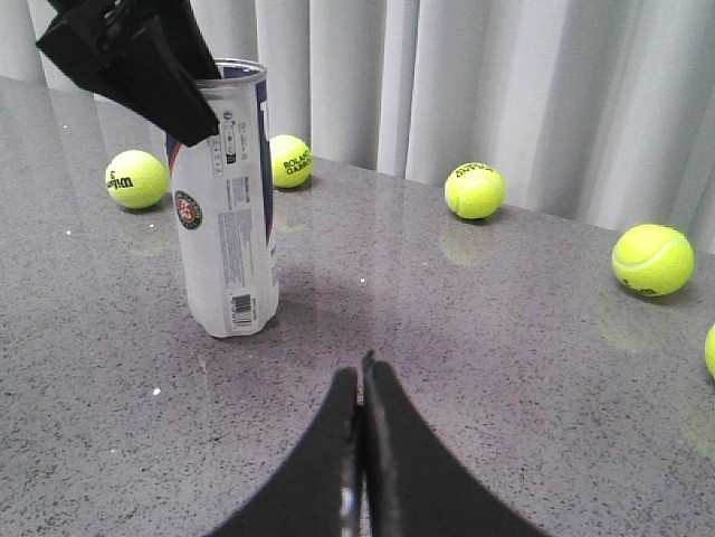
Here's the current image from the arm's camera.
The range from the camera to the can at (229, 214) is 39.2 cm.
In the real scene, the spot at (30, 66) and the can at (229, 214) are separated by 96.3 cm, point to point.
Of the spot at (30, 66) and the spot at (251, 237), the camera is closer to the spot at (251, 237).
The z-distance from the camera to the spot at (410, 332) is 46.6 cm.
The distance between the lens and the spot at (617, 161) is 64.5 cm.
